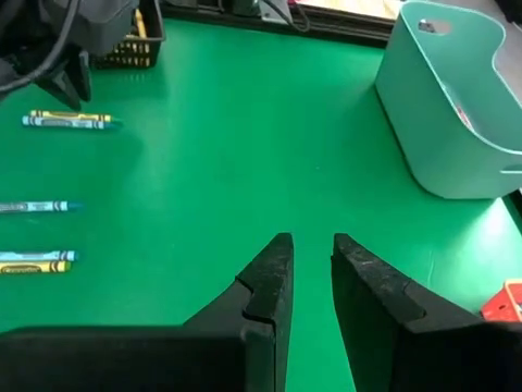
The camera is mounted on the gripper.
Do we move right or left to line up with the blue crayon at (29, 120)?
left
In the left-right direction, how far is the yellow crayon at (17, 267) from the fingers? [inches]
left by 9.0 in
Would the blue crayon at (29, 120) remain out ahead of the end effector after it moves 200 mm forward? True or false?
true
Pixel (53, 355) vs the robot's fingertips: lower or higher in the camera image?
lower
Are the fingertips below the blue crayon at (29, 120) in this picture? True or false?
true
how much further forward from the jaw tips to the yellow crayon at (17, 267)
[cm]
approximately 15.2 cm
